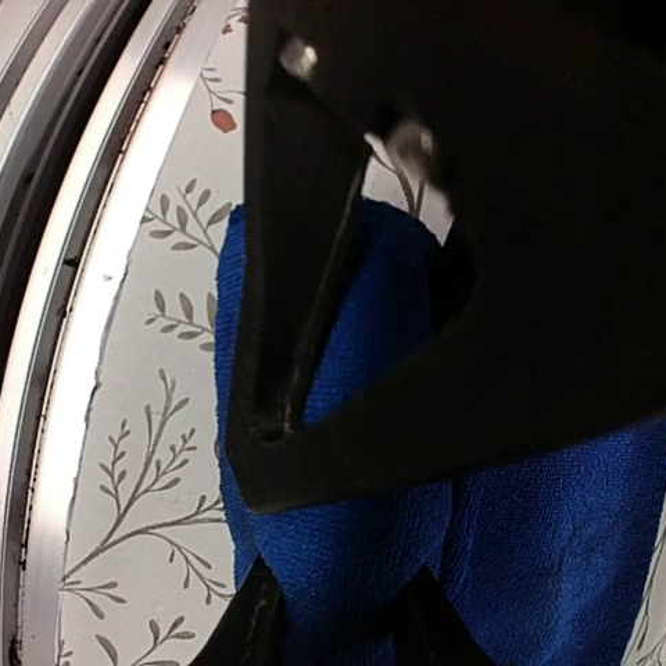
side shift to align with the blue towel at 554,543:
right: 6 centimetres
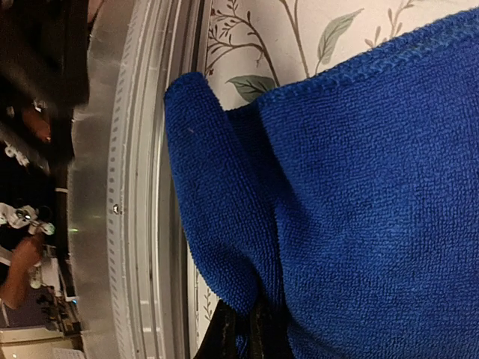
side shift to align with the blue towel at 359,186:
right: 4 centimetres
